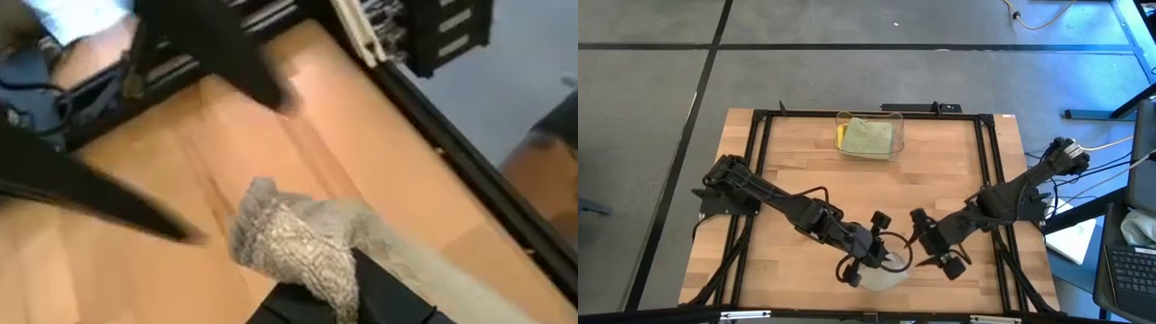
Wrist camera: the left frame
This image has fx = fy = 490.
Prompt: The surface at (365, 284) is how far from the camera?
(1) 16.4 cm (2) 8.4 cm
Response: (2)

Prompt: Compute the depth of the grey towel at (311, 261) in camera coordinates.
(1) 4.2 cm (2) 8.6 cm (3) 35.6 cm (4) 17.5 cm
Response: (2)

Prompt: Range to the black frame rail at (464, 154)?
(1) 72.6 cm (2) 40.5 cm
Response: (2)

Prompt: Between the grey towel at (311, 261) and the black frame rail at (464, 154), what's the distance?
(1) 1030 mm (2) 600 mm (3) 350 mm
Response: (3)

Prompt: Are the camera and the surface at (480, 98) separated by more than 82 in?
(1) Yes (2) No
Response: (2)

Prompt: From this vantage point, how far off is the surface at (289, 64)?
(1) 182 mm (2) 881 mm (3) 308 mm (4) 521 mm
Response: (4)

